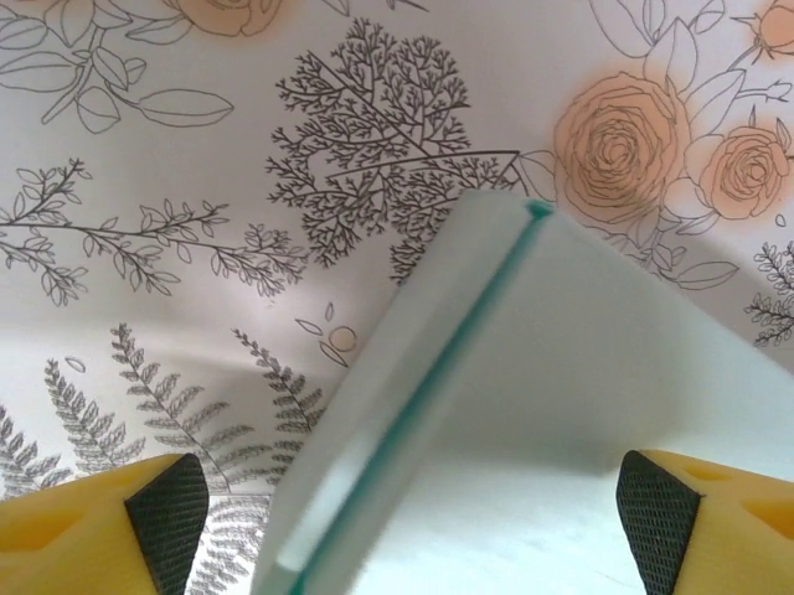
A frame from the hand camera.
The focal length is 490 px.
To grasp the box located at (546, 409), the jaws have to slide right.
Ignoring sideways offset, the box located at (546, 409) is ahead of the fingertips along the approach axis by 0.2 in.
